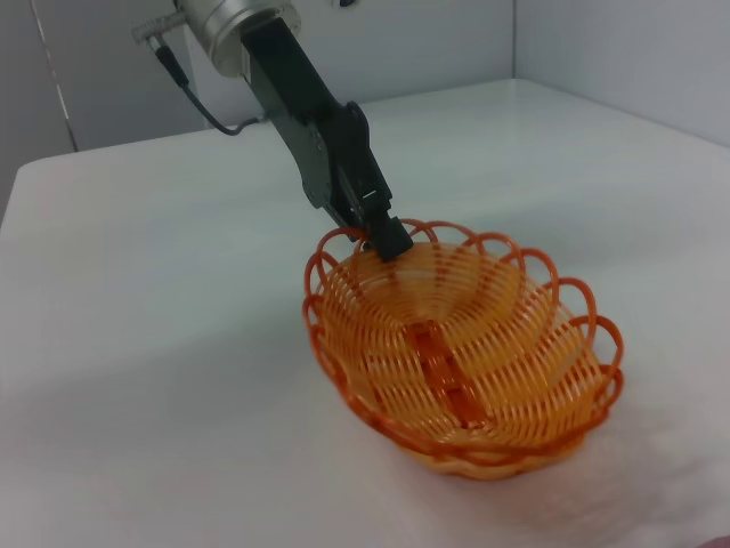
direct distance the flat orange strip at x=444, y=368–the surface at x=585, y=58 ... 52.4 centimeters.
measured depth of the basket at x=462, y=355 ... 32.9 centimeters.
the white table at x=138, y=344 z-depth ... 38.2 centimeters.
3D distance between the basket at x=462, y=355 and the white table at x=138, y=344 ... 18.0 centimeters.
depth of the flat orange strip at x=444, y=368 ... 32.2 centimeters.
